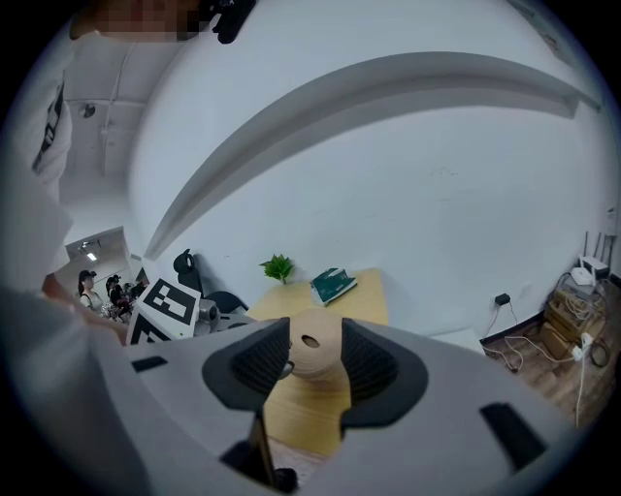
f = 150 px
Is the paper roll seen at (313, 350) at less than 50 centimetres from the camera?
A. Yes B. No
A
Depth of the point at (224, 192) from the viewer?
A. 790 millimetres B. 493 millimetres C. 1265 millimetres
A
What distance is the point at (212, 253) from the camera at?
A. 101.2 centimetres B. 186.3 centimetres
A
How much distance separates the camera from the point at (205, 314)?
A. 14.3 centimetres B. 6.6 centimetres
A
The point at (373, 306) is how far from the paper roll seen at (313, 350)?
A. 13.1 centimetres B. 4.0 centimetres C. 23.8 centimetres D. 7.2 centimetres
C
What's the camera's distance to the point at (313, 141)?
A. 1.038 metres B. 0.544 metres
B
